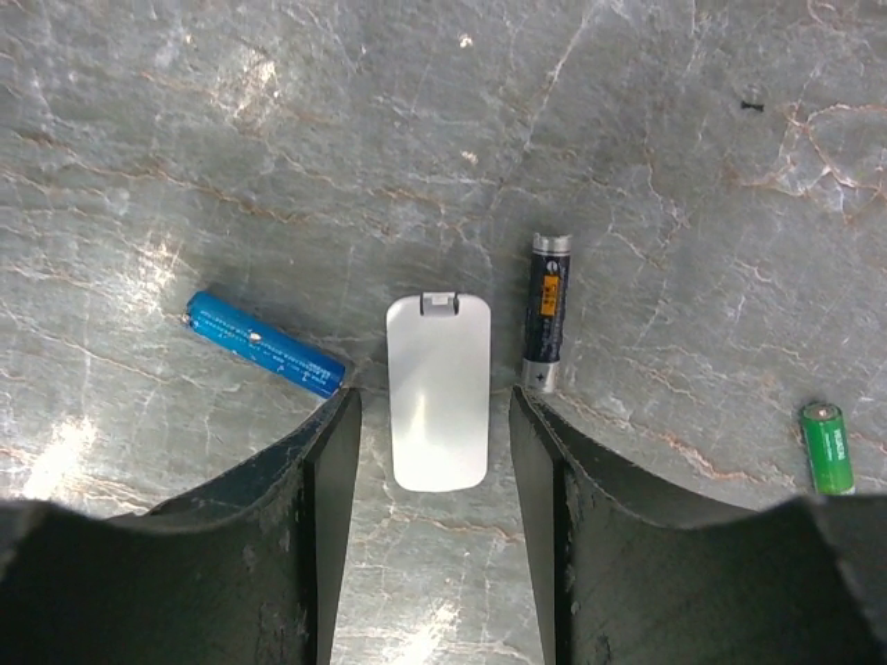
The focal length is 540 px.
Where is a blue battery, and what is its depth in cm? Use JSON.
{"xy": [211, 317], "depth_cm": 13.4}
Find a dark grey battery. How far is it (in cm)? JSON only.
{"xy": [549, 263], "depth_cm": 13.7}
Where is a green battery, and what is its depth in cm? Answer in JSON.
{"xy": [821, 419], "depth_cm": 15.7}
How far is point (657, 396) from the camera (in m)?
0.159
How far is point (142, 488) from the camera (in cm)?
15.8
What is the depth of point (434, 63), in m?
0.128
